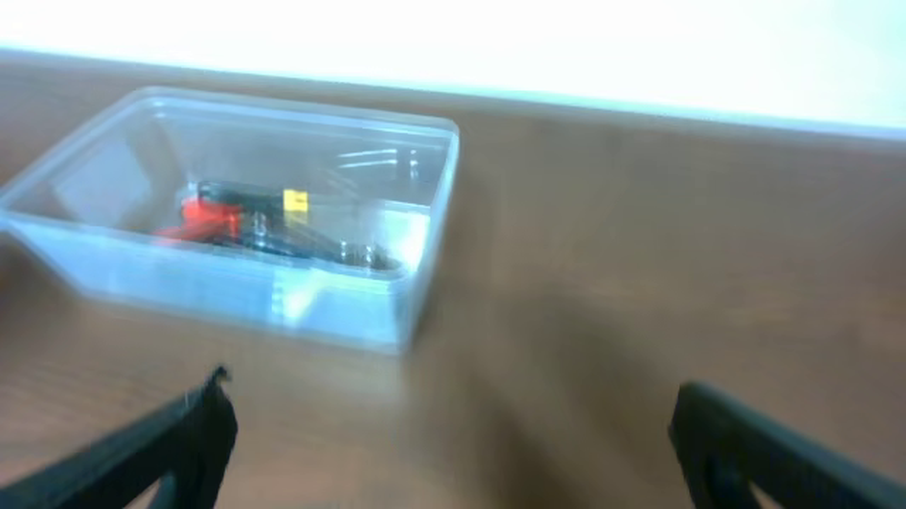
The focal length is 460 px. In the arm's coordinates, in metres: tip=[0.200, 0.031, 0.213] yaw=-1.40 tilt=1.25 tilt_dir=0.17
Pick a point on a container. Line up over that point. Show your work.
Container: pixel (370, 160)
Going straight down, the gripper lands: below the picture
Error right in the picture ≈ -0.075 m
Error up in the picture ≈ 0.326 m
Picture right, in the arm's axes = (cos(yaw), sin(yaw)) = (cos(-1.40), sin(-1.40)) = (0.170, -0.985)
Picture up, in the arm's axes = (-sin(yaw), cos(yaw)) = (0.985, 0.170)
Move = error right × picture right + error up × picture up = -0.075 × (0.170, -0.985) + 0.326 × (0.985, 0.170) = (0.308, 0.129) m
Goal = tip + move = (0.200, 0.031) + (0.308, 0.129) = (0.508, 0.160) m
Distance to move = √(0.308² + 0.129²) = 0.334 m
Already lined up (within 0.02 m)? 0.334 ≥ 0.02, so no
